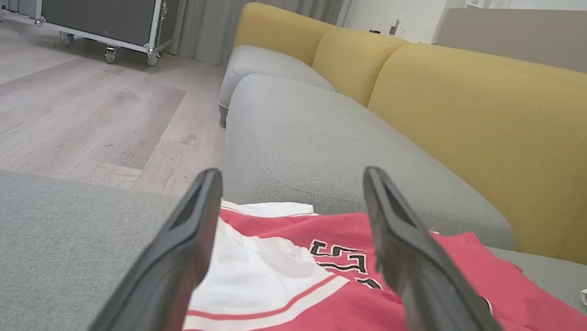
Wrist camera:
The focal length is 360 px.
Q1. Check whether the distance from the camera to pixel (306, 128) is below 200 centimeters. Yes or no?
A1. yes

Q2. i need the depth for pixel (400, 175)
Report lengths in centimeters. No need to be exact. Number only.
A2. 73

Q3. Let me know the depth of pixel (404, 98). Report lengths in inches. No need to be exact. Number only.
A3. 55

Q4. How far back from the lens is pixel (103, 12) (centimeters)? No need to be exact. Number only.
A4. 219

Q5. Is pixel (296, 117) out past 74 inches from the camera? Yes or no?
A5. no

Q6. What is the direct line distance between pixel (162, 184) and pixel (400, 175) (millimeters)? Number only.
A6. 751

